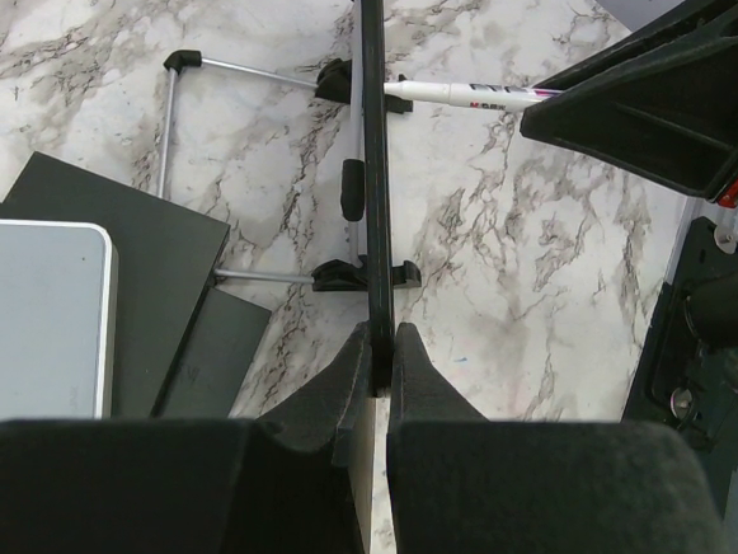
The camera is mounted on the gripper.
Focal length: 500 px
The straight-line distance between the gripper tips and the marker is 11.9 centimetres.
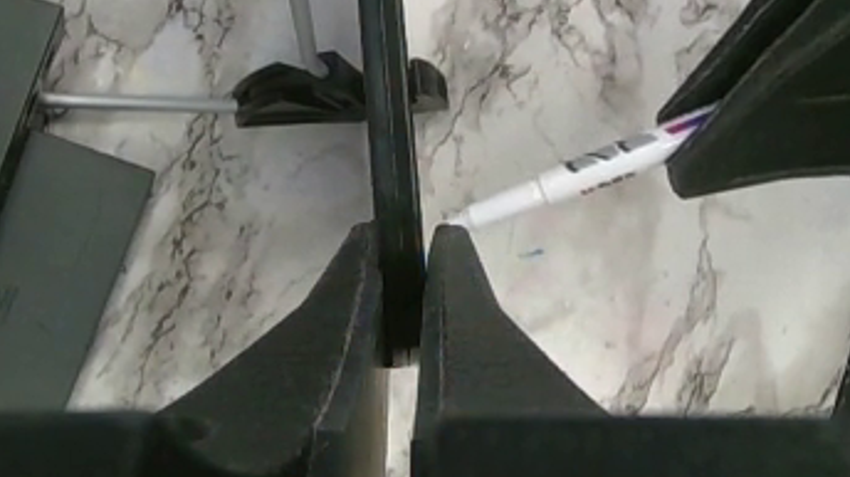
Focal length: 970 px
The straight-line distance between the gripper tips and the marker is 11.5 centimetres.
